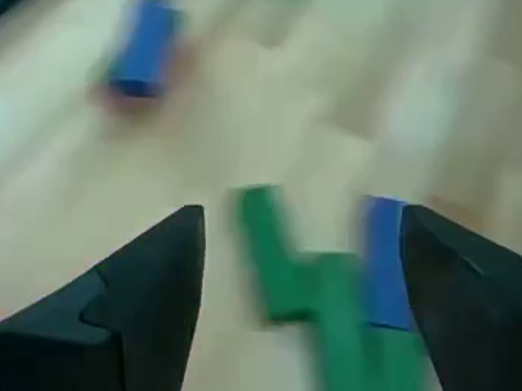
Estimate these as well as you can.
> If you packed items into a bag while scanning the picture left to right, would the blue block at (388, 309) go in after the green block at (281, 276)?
Yes.
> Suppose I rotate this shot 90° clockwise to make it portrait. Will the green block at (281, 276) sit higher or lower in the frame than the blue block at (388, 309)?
Higher.
